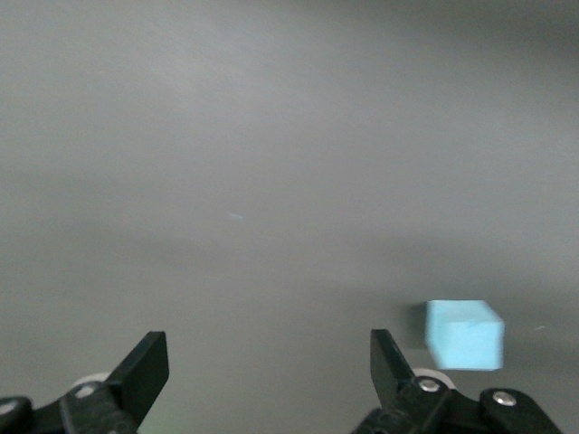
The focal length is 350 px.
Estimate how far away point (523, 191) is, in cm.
40.4
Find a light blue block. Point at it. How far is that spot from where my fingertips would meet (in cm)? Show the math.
Where the fingertips would meet: at (270, 353), depth ≈ 16.4 cm
Light blue block: at (465, 332), depth ≈ 38.5 cm
Forward = object depth - fingertip depth = 38.5 - 16.4 = 22.1 cm
Right of the fingertips ≈ 20.2 cm
Down from the fingertips ≈ 6.1 cm
Distance = sqrt(forward^2 + right^2 + down^2) = sqrt(22.1^2 + 20.2^2 + 6.1^2) = 30.6 cm
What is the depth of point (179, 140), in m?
0.43
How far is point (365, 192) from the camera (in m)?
0.42
